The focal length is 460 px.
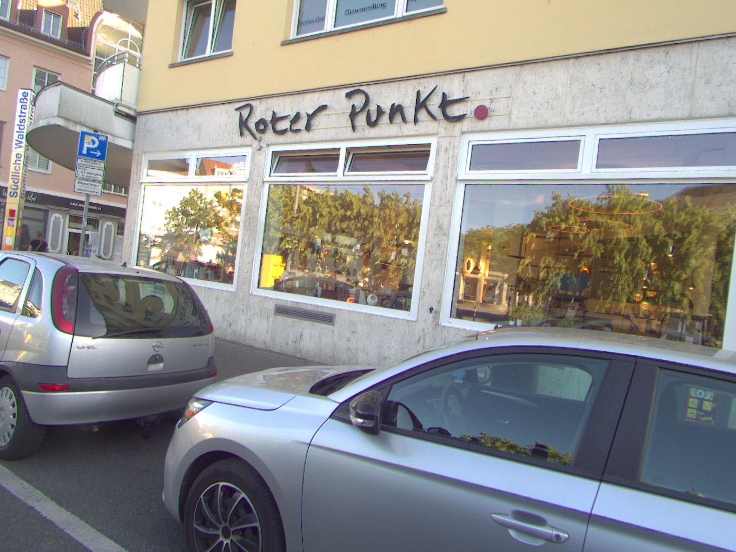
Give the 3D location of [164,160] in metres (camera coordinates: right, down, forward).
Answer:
(-4.31, -2.35, 9.71)

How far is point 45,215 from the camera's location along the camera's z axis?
77.9 feet

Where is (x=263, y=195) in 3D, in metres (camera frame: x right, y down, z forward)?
(-1.89, -1.40, 8.25)

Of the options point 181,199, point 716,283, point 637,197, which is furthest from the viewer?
point 181,199

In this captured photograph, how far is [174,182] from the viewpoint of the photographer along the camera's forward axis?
940cm

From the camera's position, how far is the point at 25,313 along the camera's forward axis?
3.34 meters

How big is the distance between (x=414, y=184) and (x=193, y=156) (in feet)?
16.3

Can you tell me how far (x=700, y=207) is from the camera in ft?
30.9

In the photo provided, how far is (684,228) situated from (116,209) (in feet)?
85.7

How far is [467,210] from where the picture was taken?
6.73 m

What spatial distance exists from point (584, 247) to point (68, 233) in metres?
25.0

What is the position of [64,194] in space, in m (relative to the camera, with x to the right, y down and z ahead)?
(-15.99, -4.13, 24.00)

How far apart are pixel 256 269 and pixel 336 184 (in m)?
2.13

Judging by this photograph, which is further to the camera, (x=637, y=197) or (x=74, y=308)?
(x=637, y=197)

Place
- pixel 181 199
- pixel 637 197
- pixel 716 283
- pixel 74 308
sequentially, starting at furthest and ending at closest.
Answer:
pixel 181 199 > pixel 716 283 > pixel 637 197 > pixel 74 308

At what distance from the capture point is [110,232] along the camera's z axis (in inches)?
999

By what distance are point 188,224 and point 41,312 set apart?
27.9 feet

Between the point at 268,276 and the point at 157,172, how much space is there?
4.09 meters

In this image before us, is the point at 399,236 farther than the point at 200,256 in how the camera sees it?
Yes

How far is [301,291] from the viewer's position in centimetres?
899

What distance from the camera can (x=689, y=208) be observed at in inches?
436

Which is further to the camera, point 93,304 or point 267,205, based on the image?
point 267,205

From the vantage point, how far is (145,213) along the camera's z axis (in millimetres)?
10161
